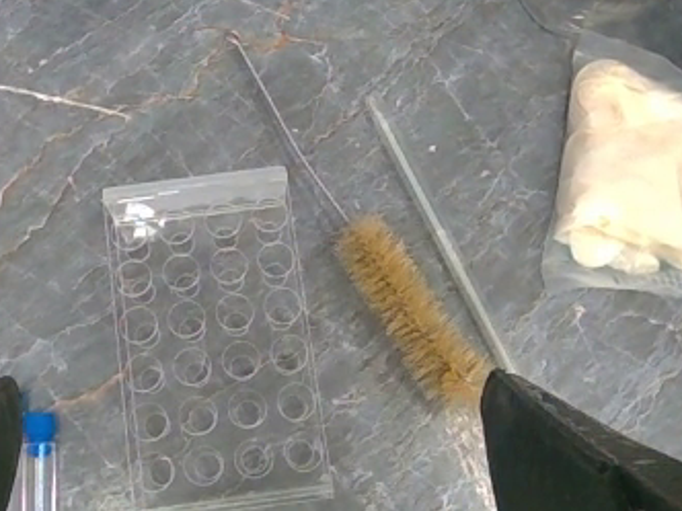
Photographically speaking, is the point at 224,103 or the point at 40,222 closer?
the point at 40,222

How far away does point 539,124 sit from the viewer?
0.383 metres

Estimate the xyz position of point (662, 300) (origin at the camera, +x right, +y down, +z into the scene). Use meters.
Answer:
(0.140, 0.020, 0.366)

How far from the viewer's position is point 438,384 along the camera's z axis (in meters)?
0.329

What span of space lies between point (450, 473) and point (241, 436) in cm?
8.8

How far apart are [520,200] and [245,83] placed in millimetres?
136

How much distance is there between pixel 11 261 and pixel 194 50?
129mm

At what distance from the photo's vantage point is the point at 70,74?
1.204 ft

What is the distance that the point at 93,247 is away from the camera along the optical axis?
346 mm

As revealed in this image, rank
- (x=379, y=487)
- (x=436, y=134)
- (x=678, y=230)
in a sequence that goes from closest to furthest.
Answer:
(x=379, y=487) → (x=678, y=230) → (x=436, y=134)

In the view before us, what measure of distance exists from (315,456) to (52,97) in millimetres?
201

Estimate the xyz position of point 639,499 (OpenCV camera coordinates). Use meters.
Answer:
(0.033, 0.027, 0.091)

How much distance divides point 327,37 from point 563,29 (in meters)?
0.112

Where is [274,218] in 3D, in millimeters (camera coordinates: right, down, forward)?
(-30, -16, 355)

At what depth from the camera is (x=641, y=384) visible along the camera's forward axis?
0.355 metres

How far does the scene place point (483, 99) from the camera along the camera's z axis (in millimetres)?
384

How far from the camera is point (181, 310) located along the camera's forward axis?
341mm

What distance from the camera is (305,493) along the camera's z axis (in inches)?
12.84

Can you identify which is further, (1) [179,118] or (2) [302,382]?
(1) [179,118]

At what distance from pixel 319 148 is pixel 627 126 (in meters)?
0.134

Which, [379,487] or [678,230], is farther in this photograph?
[678,230]

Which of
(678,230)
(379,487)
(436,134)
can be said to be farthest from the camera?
(436,134)

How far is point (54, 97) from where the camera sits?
363 mm
